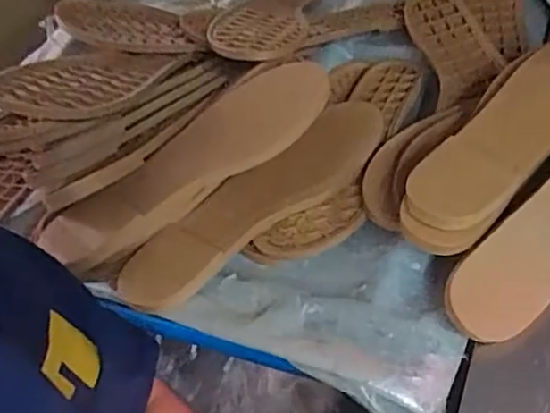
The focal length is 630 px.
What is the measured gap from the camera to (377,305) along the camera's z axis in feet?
1.329

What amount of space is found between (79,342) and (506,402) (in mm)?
239

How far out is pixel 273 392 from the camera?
692 mm

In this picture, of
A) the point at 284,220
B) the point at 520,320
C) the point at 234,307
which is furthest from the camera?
the point at 284,220

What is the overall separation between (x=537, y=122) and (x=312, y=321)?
203 millimetres

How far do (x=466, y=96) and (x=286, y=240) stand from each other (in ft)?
0.641

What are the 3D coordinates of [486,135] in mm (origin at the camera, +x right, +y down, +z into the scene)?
(143, -48, 413)

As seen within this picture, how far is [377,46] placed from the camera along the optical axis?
618 mm

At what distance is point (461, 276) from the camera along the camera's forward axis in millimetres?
380

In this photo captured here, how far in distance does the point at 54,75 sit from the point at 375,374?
350 mm

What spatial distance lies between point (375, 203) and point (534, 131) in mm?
120

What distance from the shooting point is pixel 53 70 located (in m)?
0.535

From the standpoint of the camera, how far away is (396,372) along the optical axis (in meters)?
0.365

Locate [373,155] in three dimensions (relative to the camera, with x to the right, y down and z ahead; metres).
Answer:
(0.077, -0.039, 0.483)

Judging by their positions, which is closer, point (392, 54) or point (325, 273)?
point (325, 273)

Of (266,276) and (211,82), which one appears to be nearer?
(266,276)

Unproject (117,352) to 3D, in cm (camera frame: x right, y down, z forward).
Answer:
(-8.6, 8.1, 35.9)

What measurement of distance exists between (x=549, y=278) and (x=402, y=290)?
3.76 inches

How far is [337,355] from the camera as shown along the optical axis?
38.2 centimetres

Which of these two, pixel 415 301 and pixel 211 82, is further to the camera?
pixel 211 82

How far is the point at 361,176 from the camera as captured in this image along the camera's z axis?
0.476 metres

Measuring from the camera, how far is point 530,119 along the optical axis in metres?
0.415

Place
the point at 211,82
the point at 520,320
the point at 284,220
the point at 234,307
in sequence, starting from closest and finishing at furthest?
the point at 520,320
the point at 234,307
the point at 284,220
the point at 211,82
